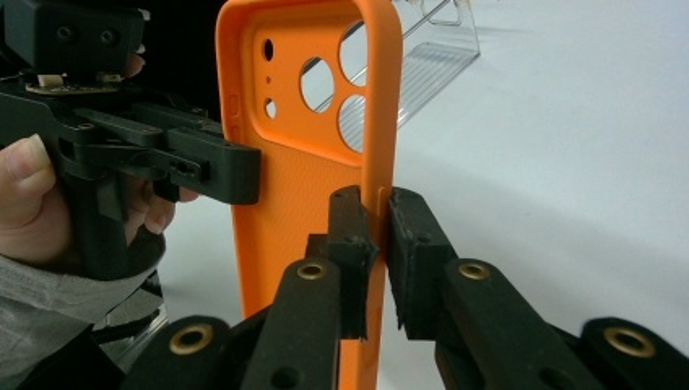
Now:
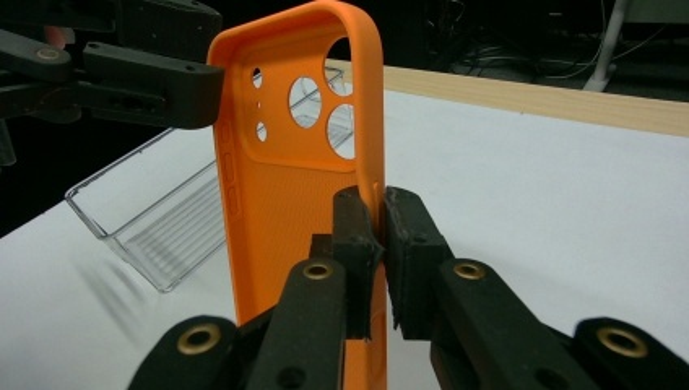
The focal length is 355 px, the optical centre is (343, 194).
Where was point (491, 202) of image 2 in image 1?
[656, 118]
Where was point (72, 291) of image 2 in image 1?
hidden
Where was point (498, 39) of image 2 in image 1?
out of view
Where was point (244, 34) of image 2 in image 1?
moved
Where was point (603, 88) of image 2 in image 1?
out of view
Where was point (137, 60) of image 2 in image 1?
moved
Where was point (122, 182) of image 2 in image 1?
hidden
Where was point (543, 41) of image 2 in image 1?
out of view
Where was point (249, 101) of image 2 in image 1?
moved
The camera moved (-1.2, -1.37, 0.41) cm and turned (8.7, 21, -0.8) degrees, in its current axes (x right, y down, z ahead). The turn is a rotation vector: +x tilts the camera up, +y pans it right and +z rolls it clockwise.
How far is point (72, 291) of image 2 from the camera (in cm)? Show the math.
Same point in image 1: hidden, so can't triangulate
Depth by eye ≈ 30.6 cm
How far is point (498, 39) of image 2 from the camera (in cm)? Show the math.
Same point in image 1: out of view, so can't triangulate
Depth by eye ≈ 172.2 cm
